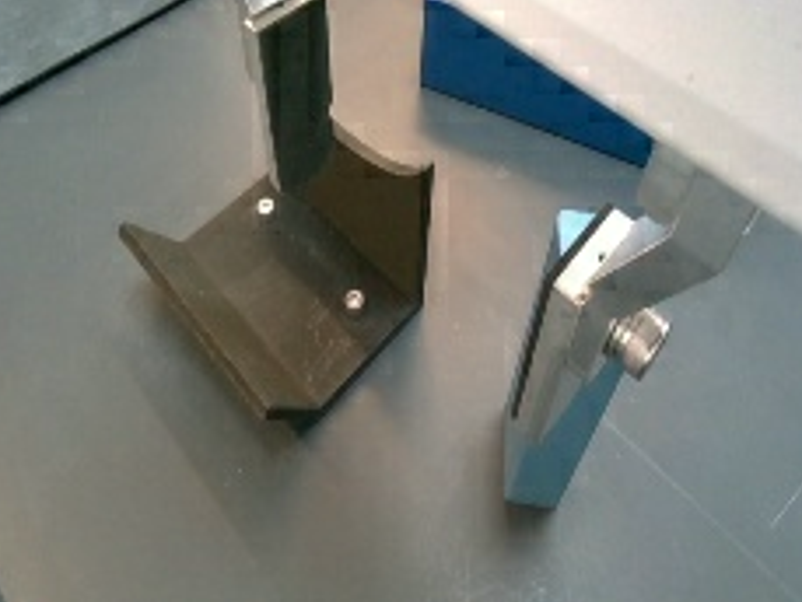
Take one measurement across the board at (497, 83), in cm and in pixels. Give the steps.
Real span ≈ 14.7 cm
Edge pixels: (425, 38), (624, 162)
Apparent span = √((624 - 425)² + (162 - 38)²) = 234 px
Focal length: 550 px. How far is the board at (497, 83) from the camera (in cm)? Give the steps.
Depth = focal length · real span / apparent span = 550 · 14.7 / 234 = 34.6 cm
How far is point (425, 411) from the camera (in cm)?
27.5
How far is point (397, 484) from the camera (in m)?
0.258
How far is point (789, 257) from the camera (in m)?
0.322
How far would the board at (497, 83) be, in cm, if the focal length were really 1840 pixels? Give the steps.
Depth = focal length · real span / apparent span = 1840 · 14.7 / 234 = 115.6 cm
